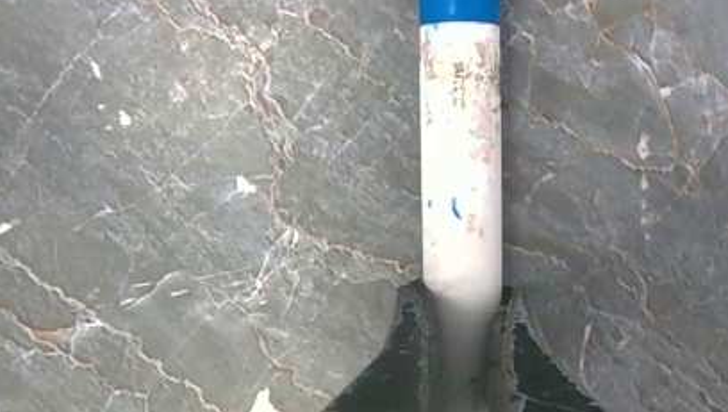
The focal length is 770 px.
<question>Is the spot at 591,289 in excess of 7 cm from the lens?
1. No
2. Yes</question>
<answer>2</answer>
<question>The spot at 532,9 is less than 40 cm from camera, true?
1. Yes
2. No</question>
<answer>1</answer>
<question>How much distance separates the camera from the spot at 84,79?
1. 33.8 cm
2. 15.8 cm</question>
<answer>2</answer>
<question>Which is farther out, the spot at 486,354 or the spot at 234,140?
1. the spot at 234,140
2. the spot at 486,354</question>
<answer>1</answer>
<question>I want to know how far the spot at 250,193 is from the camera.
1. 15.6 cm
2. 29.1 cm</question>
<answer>1</answer>
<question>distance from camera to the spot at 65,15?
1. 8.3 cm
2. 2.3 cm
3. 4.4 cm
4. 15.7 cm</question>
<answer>4</answer>
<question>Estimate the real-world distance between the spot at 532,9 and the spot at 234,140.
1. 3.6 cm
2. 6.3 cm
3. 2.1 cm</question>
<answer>2</answer>
